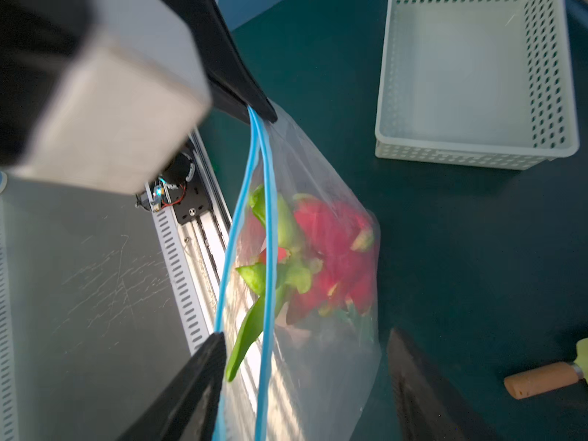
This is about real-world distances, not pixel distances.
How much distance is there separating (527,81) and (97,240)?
2.812ft

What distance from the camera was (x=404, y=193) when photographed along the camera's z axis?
42.1 cm

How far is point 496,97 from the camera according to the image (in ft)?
1.380

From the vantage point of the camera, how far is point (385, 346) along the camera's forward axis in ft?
1.246

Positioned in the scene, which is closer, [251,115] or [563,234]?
[251,115]

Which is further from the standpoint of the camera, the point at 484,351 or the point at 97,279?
the point at 97,279

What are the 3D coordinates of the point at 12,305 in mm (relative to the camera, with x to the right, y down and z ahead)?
(-574, 160, 517)

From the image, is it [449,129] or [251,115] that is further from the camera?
[449,129]

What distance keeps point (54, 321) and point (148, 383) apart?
0.237 m

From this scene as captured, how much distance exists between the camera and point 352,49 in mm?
500

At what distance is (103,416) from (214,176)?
1.399 ft

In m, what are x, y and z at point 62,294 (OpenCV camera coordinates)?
(-0.457, 0.136, 0.500)

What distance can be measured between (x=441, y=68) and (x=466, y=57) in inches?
1.88

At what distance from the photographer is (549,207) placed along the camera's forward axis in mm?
375

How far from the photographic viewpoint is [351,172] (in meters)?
0.446

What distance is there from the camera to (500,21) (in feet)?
1.463

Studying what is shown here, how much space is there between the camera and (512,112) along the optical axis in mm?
410
